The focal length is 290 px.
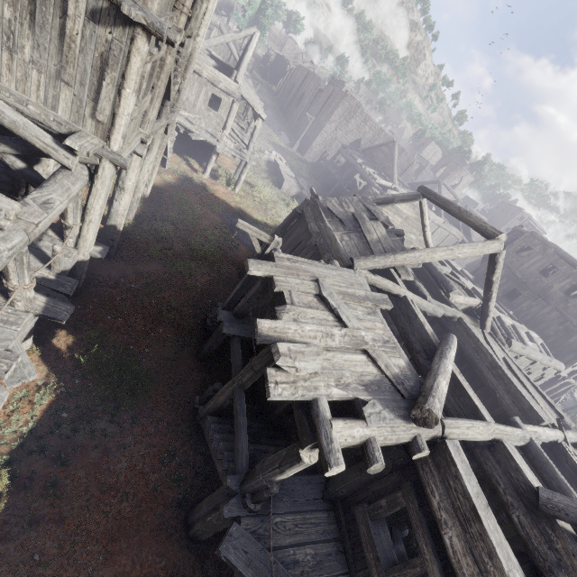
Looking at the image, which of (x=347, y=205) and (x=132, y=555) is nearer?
(x=132, y=555)

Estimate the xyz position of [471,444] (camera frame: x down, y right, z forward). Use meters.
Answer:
(3.71, 4.38, 6.88)

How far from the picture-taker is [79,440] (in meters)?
6.84

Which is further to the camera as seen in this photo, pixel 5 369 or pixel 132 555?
pixel 132 555

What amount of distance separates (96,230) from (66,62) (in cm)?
380

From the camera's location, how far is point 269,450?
24.3ft

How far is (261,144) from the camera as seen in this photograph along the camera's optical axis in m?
33.4

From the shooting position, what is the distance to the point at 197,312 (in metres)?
11.6

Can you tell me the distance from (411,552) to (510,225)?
67.0m

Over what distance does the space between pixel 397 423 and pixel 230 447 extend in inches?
159

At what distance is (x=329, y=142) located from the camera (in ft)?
132

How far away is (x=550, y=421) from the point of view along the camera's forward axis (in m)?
9.59

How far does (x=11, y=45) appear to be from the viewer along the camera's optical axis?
555cm

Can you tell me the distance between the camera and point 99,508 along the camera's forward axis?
625 cm

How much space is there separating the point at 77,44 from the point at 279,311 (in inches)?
257

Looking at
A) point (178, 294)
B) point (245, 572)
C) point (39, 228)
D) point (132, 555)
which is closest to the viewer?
point (245, 572)

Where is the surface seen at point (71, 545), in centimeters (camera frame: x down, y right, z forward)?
(504, -424, 564)

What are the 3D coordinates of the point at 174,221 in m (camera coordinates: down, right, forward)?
(-3.34, -5.68, 14.36)

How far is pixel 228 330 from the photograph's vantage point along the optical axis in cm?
831

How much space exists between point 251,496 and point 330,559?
207 cm

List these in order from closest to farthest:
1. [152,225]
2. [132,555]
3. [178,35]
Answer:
1. [132,555]
2. [178,35]
3. [152,225]

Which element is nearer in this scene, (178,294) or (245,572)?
(245,572)

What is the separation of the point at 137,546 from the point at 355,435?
5.57 m
